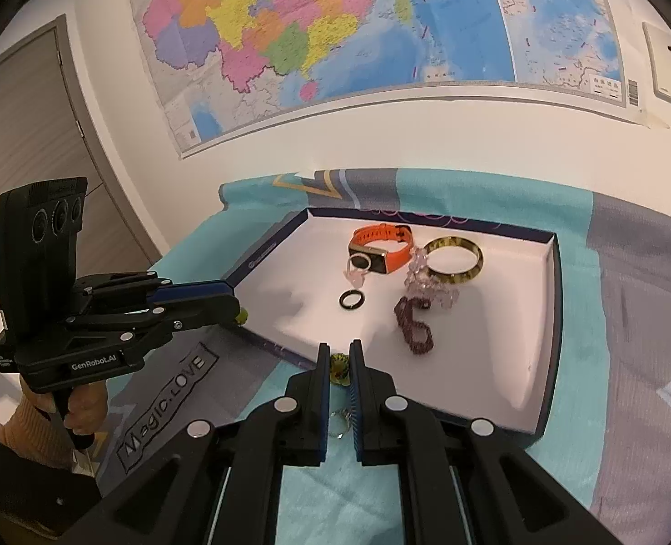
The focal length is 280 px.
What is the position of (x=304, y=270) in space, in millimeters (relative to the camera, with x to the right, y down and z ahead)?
(-34, -2, 303)

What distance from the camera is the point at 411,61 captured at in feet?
0.80

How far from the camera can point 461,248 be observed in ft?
0.85

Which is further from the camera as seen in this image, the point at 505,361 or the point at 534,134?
the point at 534,134

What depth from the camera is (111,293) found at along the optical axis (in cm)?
14.8

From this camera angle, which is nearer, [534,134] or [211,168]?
[534,134]

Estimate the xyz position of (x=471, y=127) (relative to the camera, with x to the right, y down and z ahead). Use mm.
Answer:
(155, -168, 260)

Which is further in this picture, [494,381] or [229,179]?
[229,179]

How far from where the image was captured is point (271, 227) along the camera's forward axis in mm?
410

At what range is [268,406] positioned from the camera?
76mm

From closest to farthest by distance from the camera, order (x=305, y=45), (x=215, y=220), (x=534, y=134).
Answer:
(x=534, y=134) → (x=305, y=45) → (x=215, y=220)

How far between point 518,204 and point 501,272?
10.6 cm

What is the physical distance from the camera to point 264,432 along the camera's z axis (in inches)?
2.54

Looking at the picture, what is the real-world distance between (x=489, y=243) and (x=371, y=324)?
0.14 meters

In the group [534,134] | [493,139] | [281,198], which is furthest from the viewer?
[281,198]

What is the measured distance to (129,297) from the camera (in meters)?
0.16

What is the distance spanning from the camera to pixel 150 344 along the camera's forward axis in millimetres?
114

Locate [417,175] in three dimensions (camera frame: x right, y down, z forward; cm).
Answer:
(10.4, -12.5, 32.9)

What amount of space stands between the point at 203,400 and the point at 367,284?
0.608 feet

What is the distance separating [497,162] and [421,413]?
0.31 meters

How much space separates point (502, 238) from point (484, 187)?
0.09 m

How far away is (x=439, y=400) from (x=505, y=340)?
67mm

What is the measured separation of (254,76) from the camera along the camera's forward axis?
36.4cm
